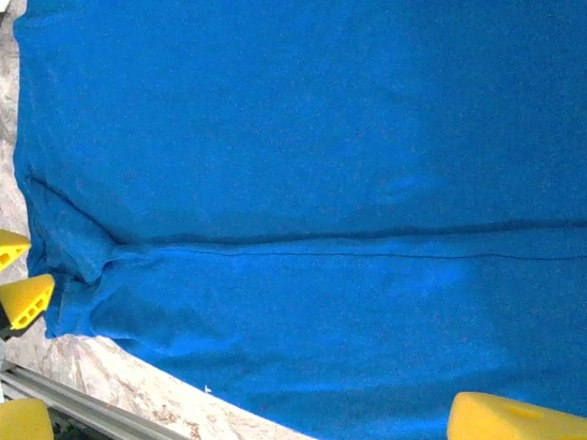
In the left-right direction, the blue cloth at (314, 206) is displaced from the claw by 4.0 centimeters right.
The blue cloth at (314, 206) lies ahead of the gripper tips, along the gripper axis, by 16.7 centimeters.
